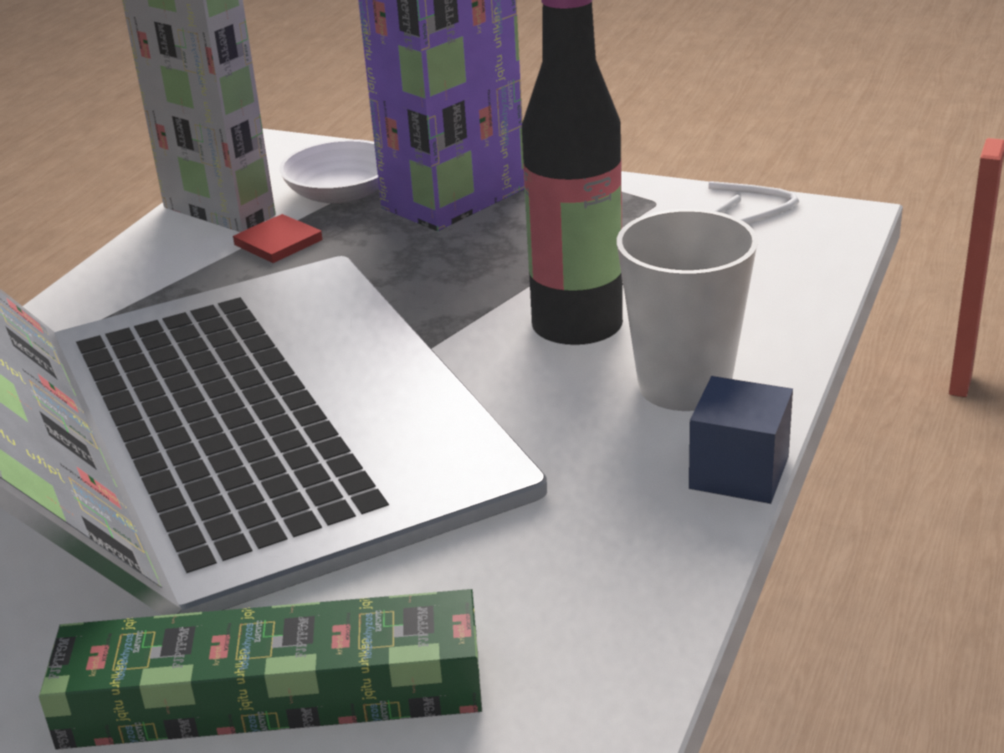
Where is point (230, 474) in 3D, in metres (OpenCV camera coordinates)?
(-0.150, 0.054, 0.789)

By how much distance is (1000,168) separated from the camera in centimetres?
226.3

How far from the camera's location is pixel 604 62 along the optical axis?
12.955ft

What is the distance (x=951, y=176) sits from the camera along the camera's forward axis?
10.557 ft

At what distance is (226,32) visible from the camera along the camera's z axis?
3.288ft

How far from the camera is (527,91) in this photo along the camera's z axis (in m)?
3.796

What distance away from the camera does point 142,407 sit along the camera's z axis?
2.800 feet

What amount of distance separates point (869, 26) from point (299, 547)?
145.59 inches

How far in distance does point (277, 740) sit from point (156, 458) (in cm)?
22.5

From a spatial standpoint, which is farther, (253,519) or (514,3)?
(514,3)

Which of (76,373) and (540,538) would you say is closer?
(540,538)

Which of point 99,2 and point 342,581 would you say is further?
point 99,2

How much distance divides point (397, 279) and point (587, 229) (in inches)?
7.15

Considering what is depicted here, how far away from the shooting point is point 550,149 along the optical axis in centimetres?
84.2

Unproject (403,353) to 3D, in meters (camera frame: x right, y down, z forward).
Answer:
(-0.061, -0.014, 0.890)

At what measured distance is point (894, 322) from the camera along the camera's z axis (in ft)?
8.846

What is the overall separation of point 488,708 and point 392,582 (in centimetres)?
10.2
